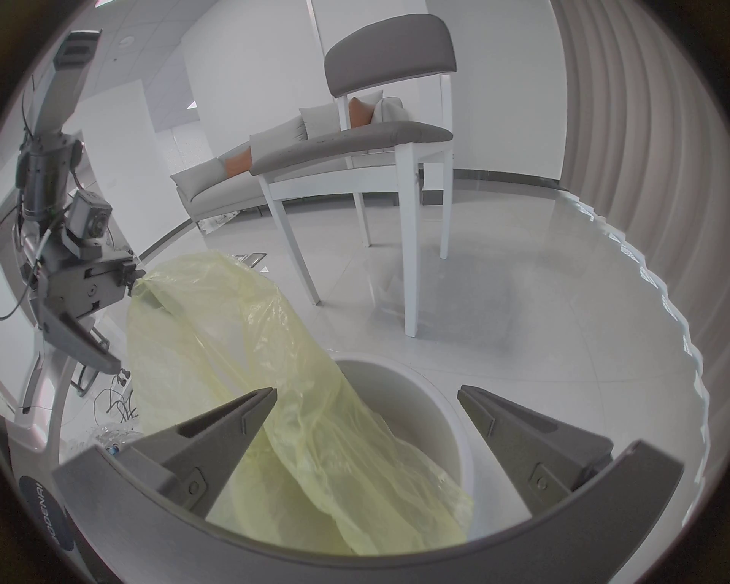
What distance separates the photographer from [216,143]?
173.5 centimetres

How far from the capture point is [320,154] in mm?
263

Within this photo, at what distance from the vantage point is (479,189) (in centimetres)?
127.7

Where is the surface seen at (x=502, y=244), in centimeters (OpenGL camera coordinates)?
(58.2, 20.5, -71.9)

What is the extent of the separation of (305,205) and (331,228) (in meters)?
0.718

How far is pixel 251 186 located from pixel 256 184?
0.050 m

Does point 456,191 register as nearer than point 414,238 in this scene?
No

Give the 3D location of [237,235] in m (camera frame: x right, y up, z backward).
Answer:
(-1.023, 0.455, -1.376)

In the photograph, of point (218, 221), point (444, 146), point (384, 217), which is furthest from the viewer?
point (218, 221)

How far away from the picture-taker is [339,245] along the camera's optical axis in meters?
0.906

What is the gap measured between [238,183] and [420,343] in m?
1.824

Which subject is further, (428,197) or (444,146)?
(428,197)

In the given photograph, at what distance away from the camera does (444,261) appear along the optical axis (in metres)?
0.692

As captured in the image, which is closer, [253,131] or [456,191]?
[456,191]

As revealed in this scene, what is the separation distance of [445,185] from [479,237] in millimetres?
371

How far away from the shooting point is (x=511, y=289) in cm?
53.4

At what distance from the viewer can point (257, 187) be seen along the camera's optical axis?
130.1 cm

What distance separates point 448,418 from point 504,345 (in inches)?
15.11

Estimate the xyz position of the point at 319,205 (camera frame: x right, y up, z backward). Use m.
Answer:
(-0.375, 0.706, -1.494)

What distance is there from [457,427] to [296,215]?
62.71 inches

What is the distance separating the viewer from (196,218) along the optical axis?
1.793 m

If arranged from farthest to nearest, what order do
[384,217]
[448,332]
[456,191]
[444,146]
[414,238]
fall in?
[456,191] > [384,217] > [448,332] > [444,146] > [414,238]

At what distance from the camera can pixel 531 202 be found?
3.366 feet
